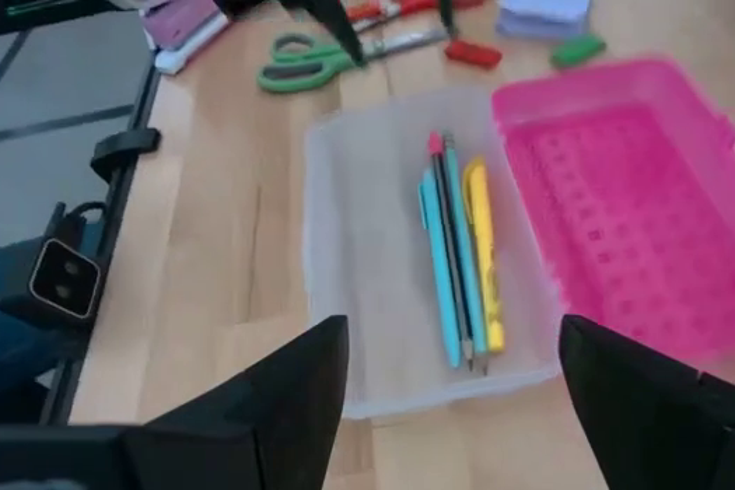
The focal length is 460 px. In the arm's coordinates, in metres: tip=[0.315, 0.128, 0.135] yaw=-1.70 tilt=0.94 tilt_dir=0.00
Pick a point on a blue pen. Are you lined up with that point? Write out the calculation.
Blue pen: pixel (430, 210)
Spot straight below the gripper: (481, 445)
Offset right in the picture ~ -0.021 m
Offset up in the picture ~ 0.147 m
Picture right, in the arm's axes = (cos(yaw), sin(yaw)) = (cos(-1.70), sin(-1.70)) = (-0.129, -0.992)
Picture up, in the arm's axes = (-sin(yaw), cos(yaw)) = (0.992, -0.129)
Move = offset right * picture right + offset up * picture up = -0.021 * (-0.129, -0.992) + 0.147 * (0.992, -0.129) = (0.149, 0.002) m
New position = tip + move = (0.315, 0.128) + (0.149, 0.002) = (0.464, 0.130) m
Distance to move = sqrt(0.149**2 + 0.002**2) = 0.149 m
Lined up (within 0.02 m)? 0.149 >= 0.02, so no
